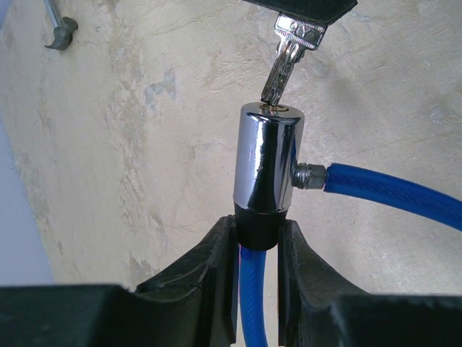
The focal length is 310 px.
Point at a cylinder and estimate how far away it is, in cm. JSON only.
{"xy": [269, 123], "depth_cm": 10.9}
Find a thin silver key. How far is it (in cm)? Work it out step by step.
Position in the image: (301, 34)
Edges: (281, 96), (302, 21)
Size in the image = √((302 - 281)² + (96 - 21)²) = 78 px
True size ≈ 2.8 cm
Distance = focal length · true size / size in the image = 310 · 2.8 / 78 = 11.1 cm
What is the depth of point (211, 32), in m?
0.281
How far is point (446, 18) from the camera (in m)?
0.181
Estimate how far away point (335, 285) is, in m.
0.074
